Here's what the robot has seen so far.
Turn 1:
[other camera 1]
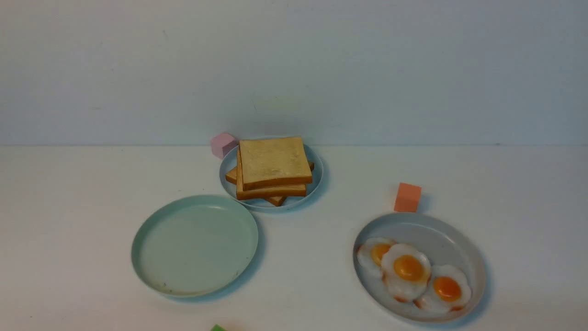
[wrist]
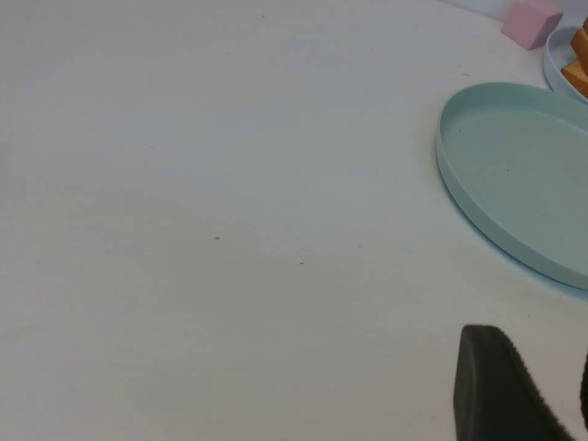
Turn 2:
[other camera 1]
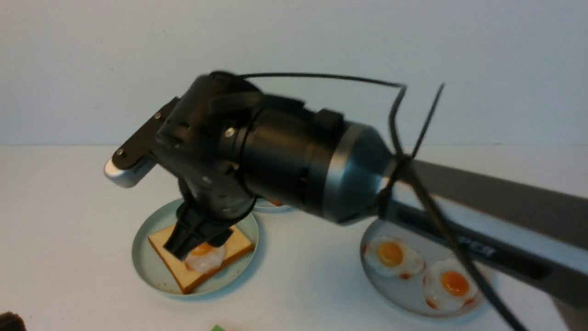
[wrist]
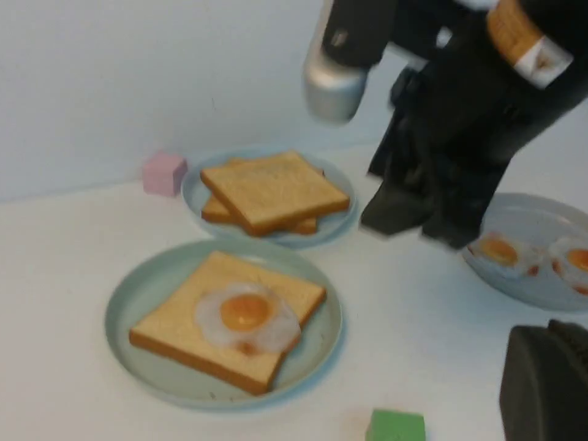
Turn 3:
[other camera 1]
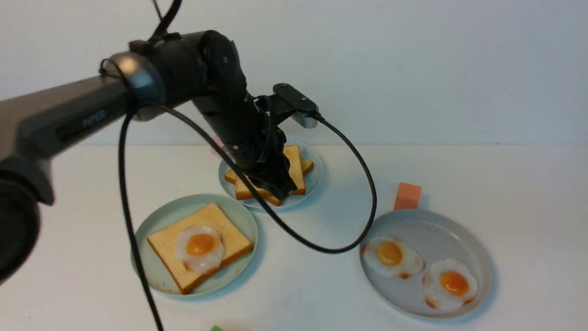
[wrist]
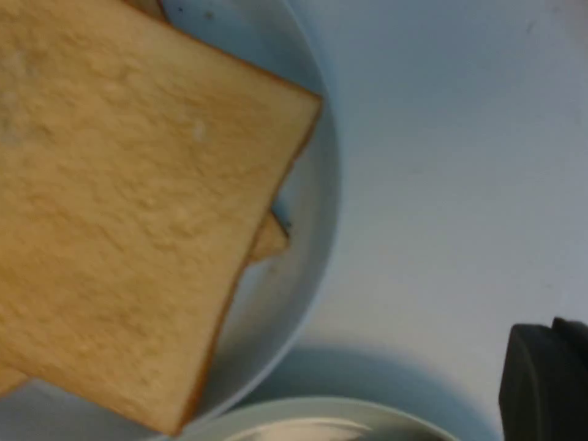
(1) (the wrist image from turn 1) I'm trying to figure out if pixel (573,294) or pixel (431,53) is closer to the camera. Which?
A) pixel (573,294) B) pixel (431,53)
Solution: A
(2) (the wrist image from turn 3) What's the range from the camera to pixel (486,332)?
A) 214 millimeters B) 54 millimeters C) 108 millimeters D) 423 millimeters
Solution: A
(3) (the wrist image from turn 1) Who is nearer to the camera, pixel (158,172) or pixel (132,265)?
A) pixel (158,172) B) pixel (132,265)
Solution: B
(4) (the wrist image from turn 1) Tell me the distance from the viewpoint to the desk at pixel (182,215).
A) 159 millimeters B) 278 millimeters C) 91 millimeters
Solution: B
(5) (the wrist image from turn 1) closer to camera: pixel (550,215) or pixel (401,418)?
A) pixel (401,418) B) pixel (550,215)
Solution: A
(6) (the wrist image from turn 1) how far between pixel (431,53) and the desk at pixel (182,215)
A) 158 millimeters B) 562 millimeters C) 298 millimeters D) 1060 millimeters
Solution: C
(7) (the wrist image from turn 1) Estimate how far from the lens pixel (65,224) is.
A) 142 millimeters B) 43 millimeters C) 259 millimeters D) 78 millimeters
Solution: C
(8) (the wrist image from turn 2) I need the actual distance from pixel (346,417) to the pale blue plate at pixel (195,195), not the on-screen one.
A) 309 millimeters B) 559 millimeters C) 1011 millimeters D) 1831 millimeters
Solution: A
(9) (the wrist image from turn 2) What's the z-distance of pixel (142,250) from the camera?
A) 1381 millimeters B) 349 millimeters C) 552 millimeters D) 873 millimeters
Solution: C
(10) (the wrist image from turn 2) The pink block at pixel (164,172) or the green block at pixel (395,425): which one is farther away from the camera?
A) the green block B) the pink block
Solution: B
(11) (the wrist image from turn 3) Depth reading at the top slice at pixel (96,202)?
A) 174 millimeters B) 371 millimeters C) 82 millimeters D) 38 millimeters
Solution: A
